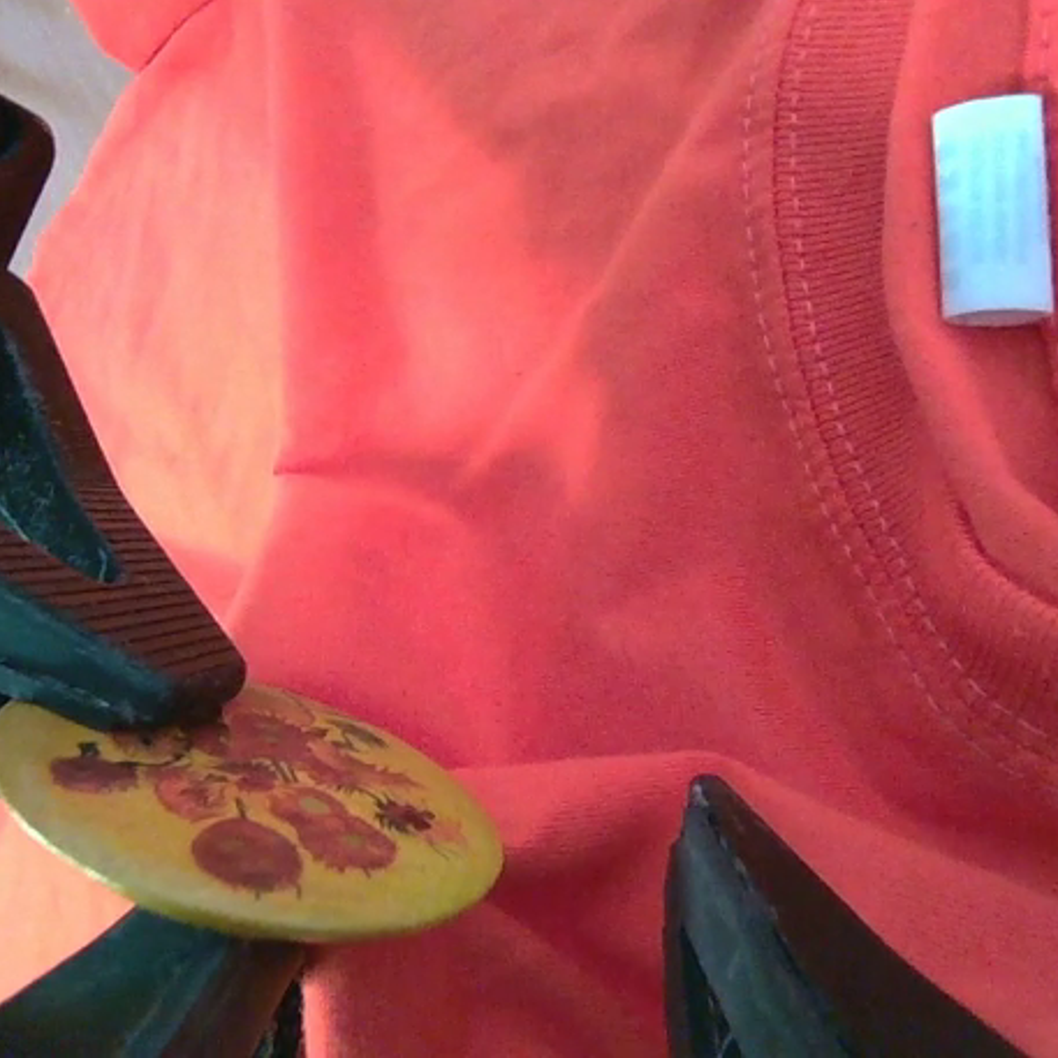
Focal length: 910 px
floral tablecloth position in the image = not in view
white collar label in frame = yes
